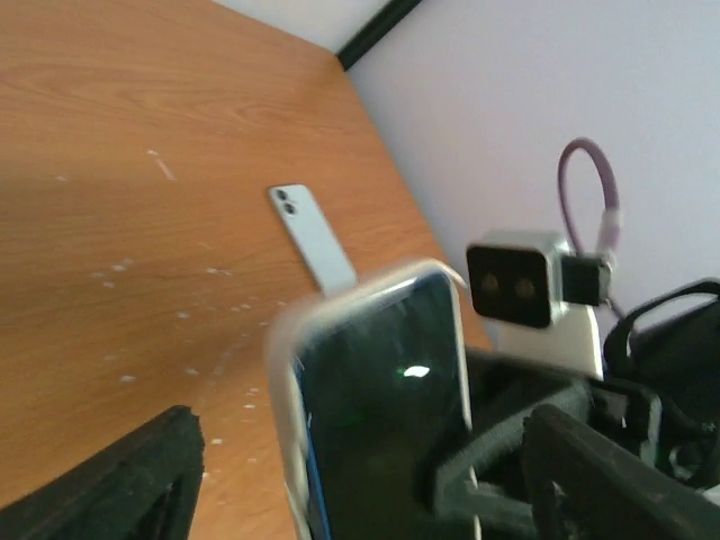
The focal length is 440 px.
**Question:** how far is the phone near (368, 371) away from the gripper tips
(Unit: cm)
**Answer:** About 3.4 centimetres from the phone near (368, 371).

